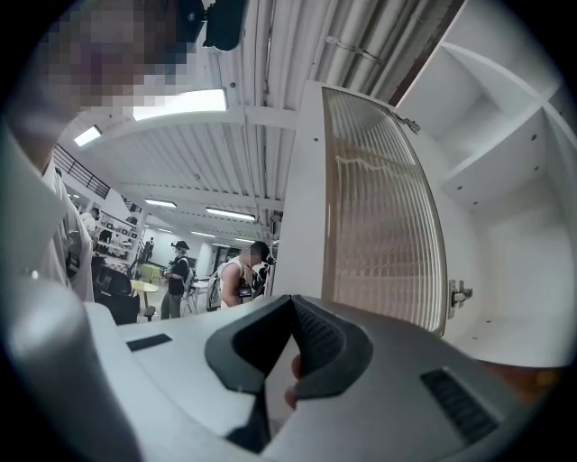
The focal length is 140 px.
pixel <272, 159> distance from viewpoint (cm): 193.8
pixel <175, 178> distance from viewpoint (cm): 242.7
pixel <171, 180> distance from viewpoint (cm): 249.7
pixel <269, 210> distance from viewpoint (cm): 346.1
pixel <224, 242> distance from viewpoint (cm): 422.5
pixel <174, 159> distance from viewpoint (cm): 188.6
